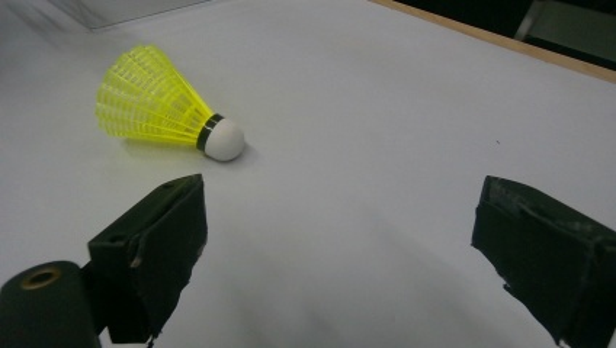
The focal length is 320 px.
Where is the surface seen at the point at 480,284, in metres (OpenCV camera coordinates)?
(0.087, 0.056, 0.158)

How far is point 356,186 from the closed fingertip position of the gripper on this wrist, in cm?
9.0

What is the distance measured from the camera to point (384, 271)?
0.161 m

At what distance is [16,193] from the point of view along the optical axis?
183mm

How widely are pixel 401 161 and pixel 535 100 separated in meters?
0.162

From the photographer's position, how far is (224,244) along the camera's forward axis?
0.549 feet

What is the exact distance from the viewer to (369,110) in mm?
256

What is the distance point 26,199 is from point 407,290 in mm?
217

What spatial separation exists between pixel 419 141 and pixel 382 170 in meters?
0.045

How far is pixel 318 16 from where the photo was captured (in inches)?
15.13

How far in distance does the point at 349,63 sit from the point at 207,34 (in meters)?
0.158

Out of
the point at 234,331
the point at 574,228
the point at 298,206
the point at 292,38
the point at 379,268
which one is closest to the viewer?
the point at 574,228

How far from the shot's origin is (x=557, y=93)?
289 mm

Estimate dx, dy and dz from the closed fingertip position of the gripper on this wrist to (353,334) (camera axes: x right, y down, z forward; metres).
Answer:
(0.012, 0.065, 0.027)

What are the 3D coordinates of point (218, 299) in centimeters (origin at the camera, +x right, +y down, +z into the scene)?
(-4.2, 5.9, 14.7)

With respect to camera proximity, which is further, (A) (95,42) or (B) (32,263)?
(A) (95,42)

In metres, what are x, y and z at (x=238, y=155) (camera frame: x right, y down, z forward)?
(-0.046, -0.012, 0.214)

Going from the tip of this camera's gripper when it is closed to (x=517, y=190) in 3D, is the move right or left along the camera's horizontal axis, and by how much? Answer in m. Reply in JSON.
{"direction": "right", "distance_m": 0.042}

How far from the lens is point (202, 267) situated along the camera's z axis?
15.8cm

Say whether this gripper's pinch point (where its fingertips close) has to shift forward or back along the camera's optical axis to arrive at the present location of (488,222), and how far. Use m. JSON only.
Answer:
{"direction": "back", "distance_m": 0.029}

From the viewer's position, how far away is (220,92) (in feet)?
0.869

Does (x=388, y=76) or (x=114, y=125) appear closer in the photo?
(x=114, y=125)

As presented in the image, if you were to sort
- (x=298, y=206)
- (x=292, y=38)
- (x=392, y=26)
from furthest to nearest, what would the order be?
(x=392, y=26) > (x=292, y=38) > (x=298, y=206)

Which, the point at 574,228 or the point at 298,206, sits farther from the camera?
the point at 298,206

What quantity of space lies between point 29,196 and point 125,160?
5.4 cm

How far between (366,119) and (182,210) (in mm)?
195

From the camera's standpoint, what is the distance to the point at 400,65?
1.017 ft
